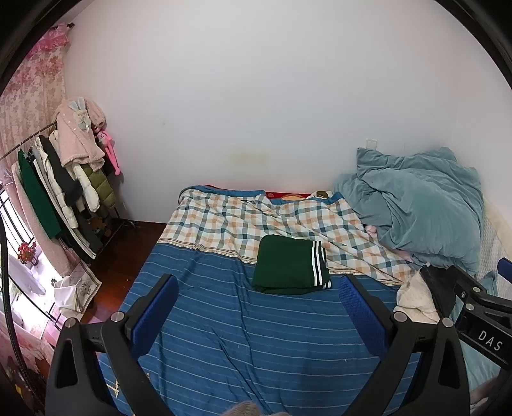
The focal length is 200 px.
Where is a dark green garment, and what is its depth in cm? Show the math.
Pixel: (290, 266)
Edges: (256, 262), (328, 270)
Size in the image = √((328 − 256)² + (270 − 262)²) = 72 px
Real size ≈ 29.6 cm
Depth = focal length × real size ÷ size in the image = 200 × 29.6 ÷ 72 = 82.2 cm
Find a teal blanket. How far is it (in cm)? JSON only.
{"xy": [424, 201], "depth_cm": 62.5}
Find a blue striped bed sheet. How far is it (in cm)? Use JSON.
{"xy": [230, 344], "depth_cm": 55.7}
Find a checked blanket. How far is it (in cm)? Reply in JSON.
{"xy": [212, 220], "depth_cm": 105.0}
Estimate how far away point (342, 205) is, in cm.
97.8
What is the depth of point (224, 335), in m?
0.58
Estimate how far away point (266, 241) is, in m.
0.87
